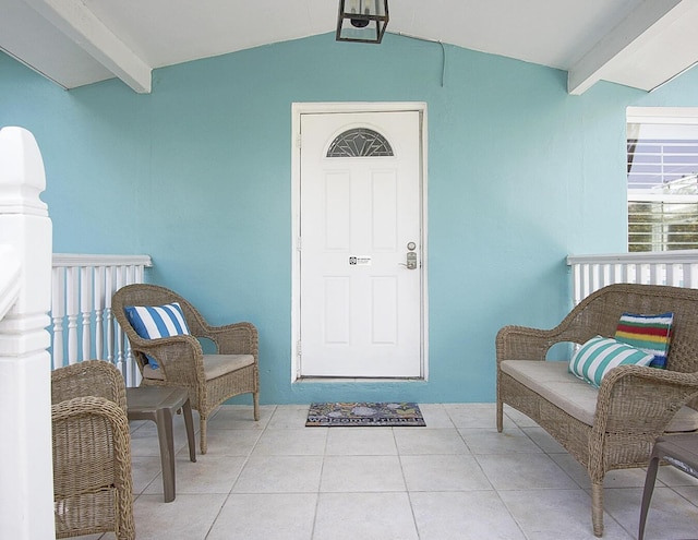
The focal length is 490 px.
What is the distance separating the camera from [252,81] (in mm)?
3615

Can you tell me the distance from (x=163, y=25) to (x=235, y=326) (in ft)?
6.50

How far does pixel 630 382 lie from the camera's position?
182 centimetres

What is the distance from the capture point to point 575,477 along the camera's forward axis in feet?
7.75

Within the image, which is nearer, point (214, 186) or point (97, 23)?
point (97, 23)

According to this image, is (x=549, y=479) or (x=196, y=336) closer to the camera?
(x=549, y=479)

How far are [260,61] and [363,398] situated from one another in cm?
258

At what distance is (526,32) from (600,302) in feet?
5.91

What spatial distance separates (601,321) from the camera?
277 cm

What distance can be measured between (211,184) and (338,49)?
1.36 m

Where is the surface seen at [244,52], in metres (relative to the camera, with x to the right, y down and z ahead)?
(-0.77, -1.60, 3.63)

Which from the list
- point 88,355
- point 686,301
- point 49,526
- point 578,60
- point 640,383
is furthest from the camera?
point 578,60

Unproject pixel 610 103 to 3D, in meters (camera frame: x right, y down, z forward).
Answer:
(1.93, -1.23, 3.63)

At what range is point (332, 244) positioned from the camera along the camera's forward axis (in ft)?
12.2

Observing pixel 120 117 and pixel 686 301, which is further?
pixel 120 117

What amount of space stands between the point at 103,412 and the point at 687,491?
242 cm

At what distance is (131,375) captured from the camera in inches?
132

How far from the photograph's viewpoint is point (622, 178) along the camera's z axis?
363 centimetres

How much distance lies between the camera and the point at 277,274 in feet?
11.8

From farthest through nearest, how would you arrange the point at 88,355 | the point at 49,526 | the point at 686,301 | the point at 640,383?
1. the point at 88,355
2. the point at 686,301
3. the point at 640,383
4. the point at 49,526

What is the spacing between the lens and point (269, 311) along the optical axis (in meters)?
3.60

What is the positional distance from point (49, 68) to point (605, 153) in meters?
3.99

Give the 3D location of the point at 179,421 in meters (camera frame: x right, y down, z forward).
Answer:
(-1.13, 1.01, 3.27)
